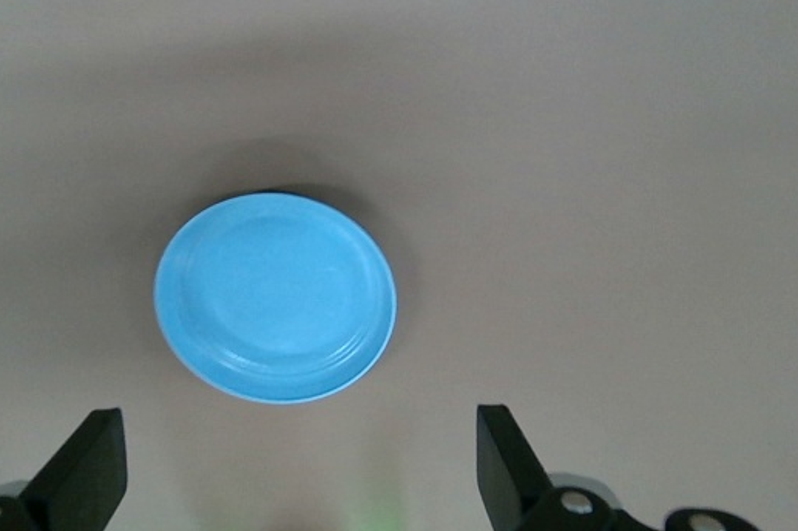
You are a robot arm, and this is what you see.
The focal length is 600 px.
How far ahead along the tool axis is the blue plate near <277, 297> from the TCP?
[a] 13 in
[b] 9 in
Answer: a
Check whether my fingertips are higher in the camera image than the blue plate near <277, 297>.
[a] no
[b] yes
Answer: a
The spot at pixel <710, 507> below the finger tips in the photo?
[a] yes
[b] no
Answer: a
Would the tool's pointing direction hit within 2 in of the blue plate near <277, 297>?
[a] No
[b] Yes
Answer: a
